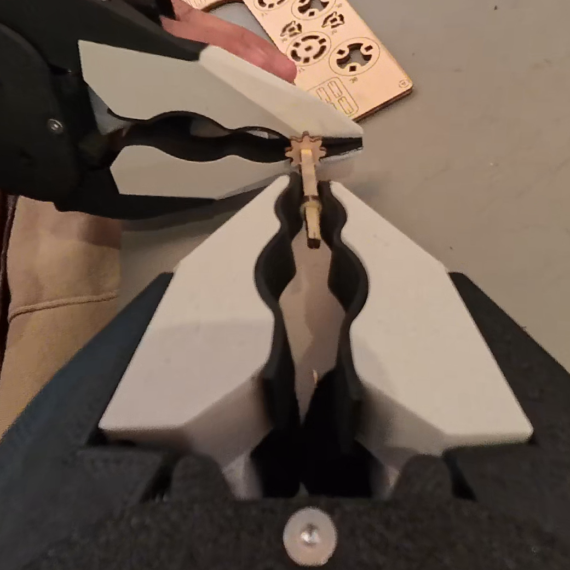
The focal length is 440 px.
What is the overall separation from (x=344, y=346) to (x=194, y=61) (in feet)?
0.371

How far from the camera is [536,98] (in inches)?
6.57

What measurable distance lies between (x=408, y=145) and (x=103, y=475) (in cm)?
16.4

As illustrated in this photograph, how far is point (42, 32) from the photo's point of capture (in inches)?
5.64

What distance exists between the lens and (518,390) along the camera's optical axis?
70 mm

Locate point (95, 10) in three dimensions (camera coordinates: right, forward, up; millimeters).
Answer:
(-59, 135, 88)

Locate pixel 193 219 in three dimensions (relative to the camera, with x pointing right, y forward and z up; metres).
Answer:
(-0.041, 0.206, 0.032)

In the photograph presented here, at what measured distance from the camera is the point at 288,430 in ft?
0.524

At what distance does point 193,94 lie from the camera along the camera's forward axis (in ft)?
0.490

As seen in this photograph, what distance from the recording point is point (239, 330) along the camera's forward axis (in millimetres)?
84

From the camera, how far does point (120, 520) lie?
5.7 centimetres

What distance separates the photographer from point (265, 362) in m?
0.077

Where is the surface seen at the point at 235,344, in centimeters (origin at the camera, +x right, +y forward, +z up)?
(-0.8, 8.1, -1.0)

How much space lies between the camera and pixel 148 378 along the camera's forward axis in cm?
7.6
